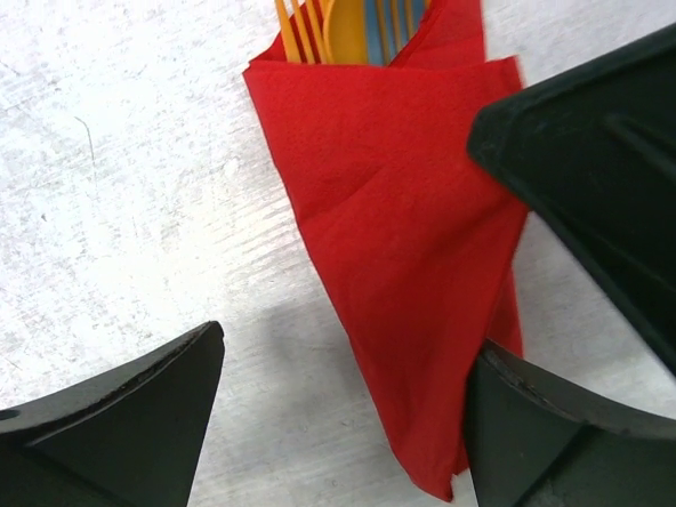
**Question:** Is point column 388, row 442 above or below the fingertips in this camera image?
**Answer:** below

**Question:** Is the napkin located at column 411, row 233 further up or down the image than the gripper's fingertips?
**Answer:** up

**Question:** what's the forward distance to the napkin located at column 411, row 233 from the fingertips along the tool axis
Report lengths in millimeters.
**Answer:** 11 millimetres

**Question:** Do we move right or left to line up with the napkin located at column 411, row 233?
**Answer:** right

